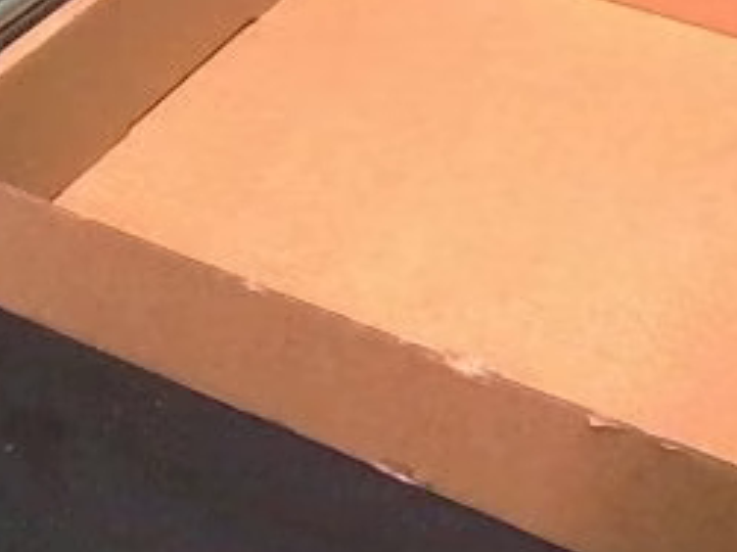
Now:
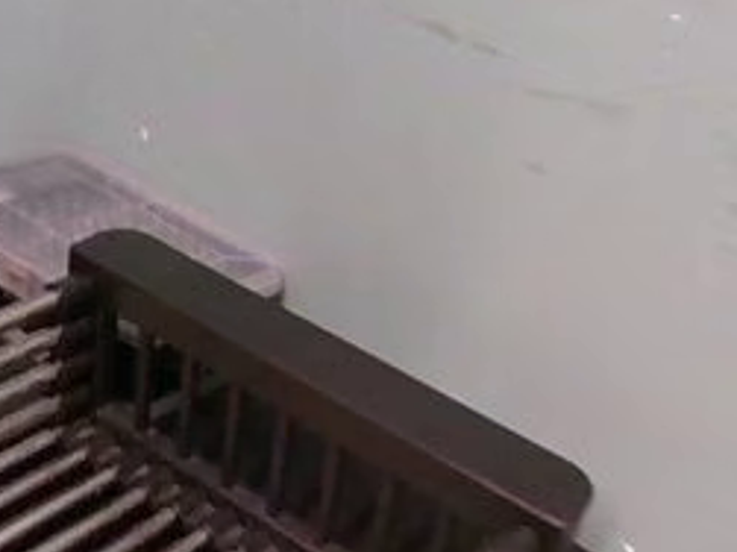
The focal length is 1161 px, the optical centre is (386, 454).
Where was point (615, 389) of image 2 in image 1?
out of view
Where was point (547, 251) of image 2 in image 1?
out of view
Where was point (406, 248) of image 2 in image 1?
out of view
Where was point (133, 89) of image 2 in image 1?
out of view
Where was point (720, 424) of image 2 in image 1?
out of view
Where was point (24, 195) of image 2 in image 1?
out of view
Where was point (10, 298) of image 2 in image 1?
out of view
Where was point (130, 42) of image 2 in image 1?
out of view
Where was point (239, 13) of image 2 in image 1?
out of view
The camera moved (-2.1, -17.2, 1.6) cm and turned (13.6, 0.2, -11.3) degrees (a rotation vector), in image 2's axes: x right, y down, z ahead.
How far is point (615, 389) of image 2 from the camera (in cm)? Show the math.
Same point in image 1: out of view, so can't triangulate
Estimated depth: about 44.1 cm
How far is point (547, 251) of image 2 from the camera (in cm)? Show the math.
Same point in image 1: out of view, so can't triangulate
Estimated depth: about 43.5 cm
